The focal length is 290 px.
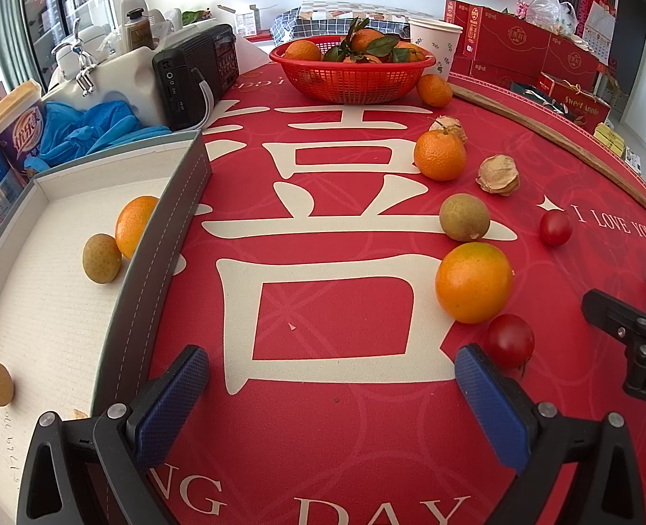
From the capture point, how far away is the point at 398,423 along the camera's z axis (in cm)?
9.7

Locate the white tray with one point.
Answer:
(43, 302)

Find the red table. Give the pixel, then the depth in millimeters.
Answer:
(338, 473), 86 millimeters

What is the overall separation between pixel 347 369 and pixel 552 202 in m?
0.20

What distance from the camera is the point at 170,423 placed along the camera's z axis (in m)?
0.07

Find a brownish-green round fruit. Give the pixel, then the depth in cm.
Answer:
(464, 218), 13.1 cm

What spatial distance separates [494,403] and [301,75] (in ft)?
0.90

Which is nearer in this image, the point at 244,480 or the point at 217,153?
the point at 244,480

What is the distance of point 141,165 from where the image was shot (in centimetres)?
17.8

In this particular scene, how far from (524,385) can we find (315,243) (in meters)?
0.12

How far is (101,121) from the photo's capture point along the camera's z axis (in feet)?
0.65

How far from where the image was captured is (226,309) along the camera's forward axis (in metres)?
0.13

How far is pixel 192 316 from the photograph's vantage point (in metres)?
0.13

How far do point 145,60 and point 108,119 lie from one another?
0.07m

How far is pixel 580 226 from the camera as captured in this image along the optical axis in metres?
0.15

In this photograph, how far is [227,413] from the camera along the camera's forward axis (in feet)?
0.33

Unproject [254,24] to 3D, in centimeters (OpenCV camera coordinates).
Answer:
(-39.0, -131.7, 119.0)

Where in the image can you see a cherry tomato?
(510, 340)

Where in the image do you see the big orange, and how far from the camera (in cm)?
(474, 276), 10.1 cm

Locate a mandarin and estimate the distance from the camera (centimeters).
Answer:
[439, 154], 15.9 centimeters

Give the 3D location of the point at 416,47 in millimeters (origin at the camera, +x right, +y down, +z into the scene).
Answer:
(93, -219, 226)

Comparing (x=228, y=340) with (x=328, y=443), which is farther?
(x=228, y=340)

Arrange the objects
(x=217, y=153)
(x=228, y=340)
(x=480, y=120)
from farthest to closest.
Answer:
(x=480, y=120)
(x=217, y=153)
(x=228, y=340)
